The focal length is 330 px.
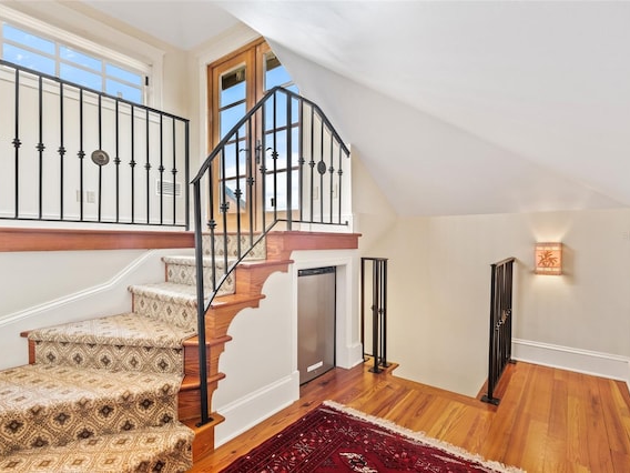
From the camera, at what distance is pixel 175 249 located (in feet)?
9.48

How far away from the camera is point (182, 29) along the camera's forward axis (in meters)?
3.86

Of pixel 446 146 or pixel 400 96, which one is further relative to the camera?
pixel 446 146

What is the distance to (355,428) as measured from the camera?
1939mm

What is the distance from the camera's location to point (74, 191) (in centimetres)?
302

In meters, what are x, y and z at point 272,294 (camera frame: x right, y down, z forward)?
(-0.28, 0.38, 2.14)

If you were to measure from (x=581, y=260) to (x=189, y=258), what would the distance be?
132 inches

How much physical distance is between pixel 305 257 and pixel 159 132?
257cm

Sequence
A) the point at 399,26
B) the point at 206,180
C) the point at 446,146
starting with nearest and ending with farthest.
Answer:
the point at 399,26 → the point at 446,146 → the point at 206,180

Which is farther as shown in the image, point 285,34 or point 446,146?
point 446,146

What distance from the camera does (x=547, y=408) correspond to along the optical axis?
89.1 inches

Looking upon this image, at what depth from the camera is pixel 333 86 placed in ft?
8.38

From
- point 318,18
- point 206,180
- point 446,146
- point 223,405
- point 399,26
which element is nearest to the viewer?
point 399,26

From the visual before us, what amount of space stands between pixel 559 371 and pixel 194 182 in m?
3.37

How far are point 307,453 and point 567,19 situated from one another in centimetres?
203

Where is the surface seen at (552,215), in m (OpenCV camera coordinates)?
(2.16, -0.19, 3.02)

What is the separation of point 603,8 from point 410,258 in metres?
3.15

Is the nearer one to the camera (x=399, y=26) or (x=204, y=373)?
(x=399, y=26)

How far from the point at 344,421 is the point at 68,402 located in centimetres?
146

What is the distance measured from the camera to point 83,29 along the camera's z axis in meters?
3.18

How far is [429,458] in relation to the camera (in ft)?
5.58

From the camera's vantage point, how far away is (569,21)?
89 centimetres

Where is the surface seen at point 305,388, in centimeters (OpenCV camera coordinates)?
(-7, 114, 246)
